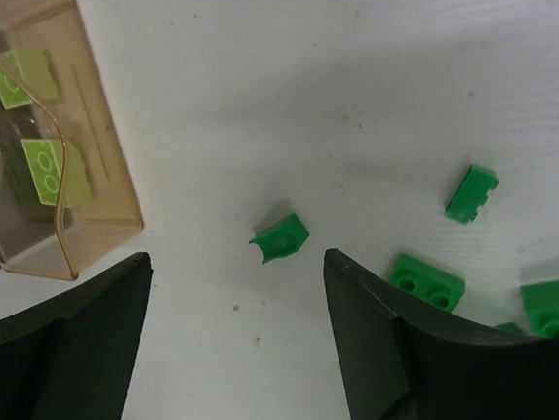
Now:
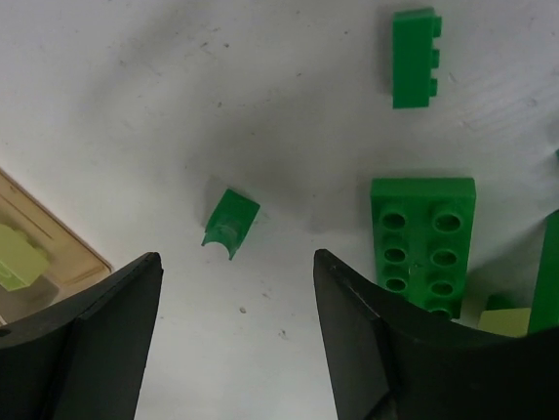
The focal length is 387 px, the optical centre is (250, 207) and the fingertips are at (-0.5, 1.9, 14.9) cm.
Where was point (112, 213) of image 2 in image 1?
[182, 186]
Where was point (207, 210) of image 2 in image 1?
[266, 220]
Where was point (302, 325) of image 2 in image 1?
[278, 339]
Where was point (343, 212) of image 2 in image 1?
[369, 266]
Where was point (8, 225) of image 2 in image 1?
[80, 152]
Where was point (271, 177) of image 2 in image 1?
[332, 219]
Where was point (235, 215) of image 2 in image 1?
[296, 235]
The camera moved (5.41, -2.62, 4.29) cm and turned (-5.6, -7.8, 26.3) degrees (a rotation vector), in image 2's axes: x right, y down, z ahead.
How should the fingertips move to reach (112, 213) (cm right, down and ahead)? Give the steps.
In image 1: (182, 186)
Lens distortion: small
Corrected for the turn = (182, 186) rotated by (5.6, 7.8, -26.3) degrees = (223, 170)
Disparity in x = 223 − 112 = 111 px
Pixels from centre = 223 − 250 = -27 px
Depth = (focal length × move right − pixels from centre × move ahead) / disparity = (387 × 5.41 − (-27) × 4.29) / 111 = (2093.67 − (-115.83)) / 111 = 2209.5 / 111 = 19.9 cm
Right of the camera = (x − centre x) × depth / focal length = (112 − 250) × 19.9 / 387 = -7.1 cm
Down from the camera = (y − centre y) × depth / focal length = (213 − 207) × 19.9 / 387 = 0.3 cm
From the fingertips = (right, down, depth) − fingertips = (-7.1, 0.3, 19.9) − (-0.5, 1.9, 14.9) = (-6.6, -1.6, 5.0) cm
If I closed now, would that point be between the fingertips? no
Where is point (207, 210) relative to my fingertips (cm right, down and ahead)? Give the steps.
In image 1: (266, 220)
Lens distortion: small
Corrected for the turn = (266, 220) rotated by (5.6, 7.8, -26.3) degrees = (313, 163)
Disparity in x = 313 − 207 = 106 px
Pixels from centre = 313 − 250 = 63 px
Depth = (focal length × move right − pixels from centre × move ahead) / disparity = (387 × 5.41 − 63 × 4.29) / 106 = (2093.67 − 270.27) / 106 = 1823.4 / 106 = 17.2 cm
Right of the camera = (x − centre x) × depth / focal length = (207 − 250) × 17.2 / 387 = -1.9 cm
Down from the camera = (y − centre y) × depth / focal length = (210 − 207) × 17.2 / 387 = 0.1 cm
From the fingertips = (right, down, depth) − fingertips = (-1.9, 0.1, 17.2) − (-0.5, 1.9, 14.9) = (-1.4, -1.8, 2.3) cm
If I closed now, would that point be between the fingertips? no
